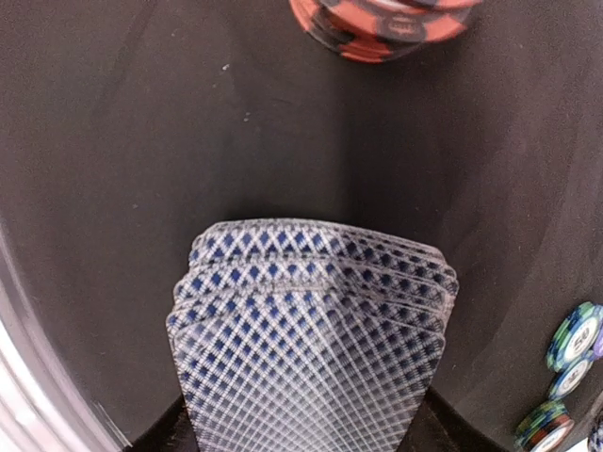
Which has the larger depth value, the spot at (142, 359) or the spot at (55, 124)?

the spot at (142, 359)

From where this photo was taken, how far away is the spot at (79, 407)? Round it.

10 centimetres

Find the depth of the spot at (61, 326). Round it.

8 centimetres

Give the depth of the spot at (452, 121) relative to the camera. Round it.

8 centimetres

